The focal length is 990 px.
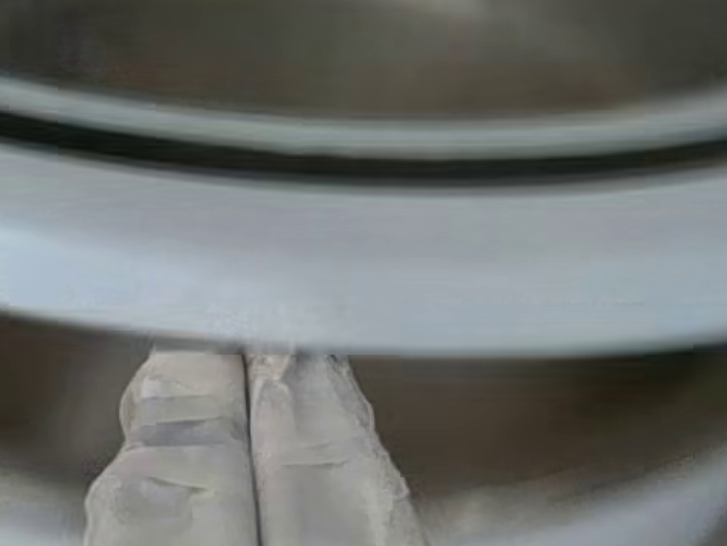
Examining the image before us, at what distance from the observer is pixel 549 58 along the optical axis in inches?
13.20

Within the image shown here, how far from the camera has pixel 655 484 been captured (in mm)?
174

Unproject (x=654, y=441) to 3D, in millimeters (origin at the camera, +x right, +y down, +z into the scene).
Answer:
(47, 28, 174)

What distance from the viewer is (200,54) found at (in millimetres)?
335

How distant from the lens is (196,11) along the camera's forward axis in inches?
13.43

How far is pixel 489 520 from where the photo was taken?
0.162 m

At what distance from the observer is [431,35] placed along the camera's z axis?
34.6cm

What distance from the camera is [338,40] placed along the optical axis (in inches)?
13.61

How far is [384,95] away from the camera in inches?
13.39

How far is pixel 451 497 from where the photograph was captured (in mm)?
157
